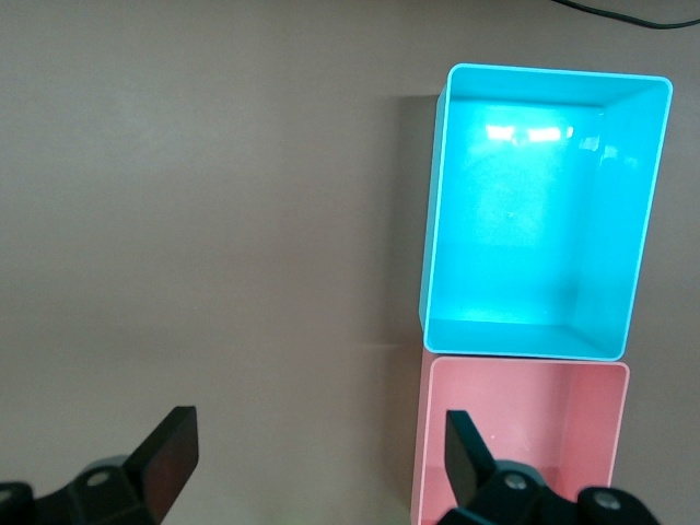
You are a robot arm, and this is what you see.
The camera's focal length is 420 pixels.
pink bin pixel:
525,436
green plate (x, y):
not in the image
blue bin (x, y):
541,220
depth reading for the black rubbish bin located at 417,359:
not in the image
